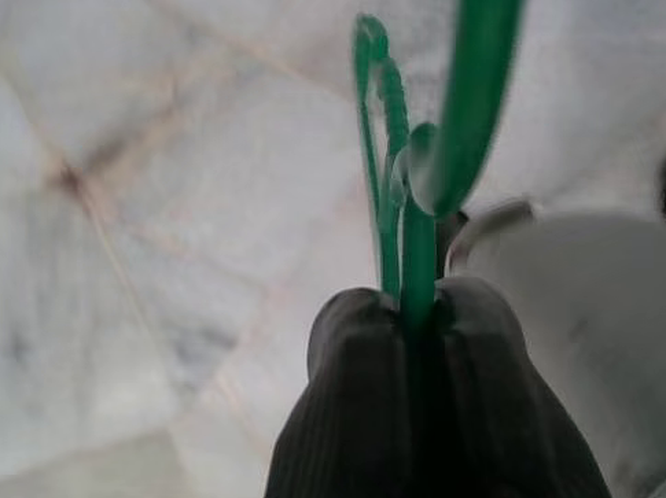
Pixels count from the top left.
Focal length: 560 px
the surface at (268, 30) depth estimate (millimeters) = 628
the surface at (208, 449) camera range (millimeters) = 732
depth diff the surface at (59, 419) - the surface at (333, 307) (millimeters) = 670
